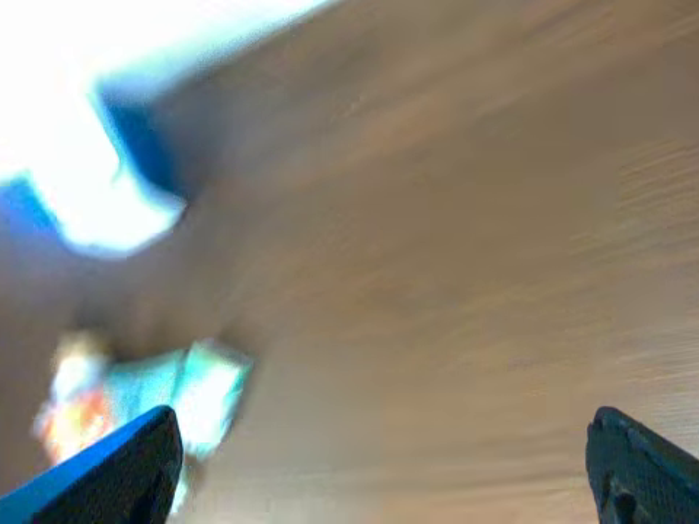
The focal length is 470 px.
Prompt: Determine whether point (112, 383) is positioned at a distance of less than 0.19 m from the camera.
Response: no

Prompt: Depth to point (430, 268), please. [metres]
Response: 0.359 m

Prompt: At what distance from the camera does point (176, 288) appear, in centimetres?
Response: 47.2 cm

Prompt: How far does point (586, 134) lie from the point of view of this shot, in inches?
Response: 12.3 in

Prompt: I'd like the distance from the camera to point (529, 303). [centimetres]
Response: 32.5 cm

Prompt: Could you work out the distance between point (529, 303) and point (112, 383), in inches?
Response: 15.1 in

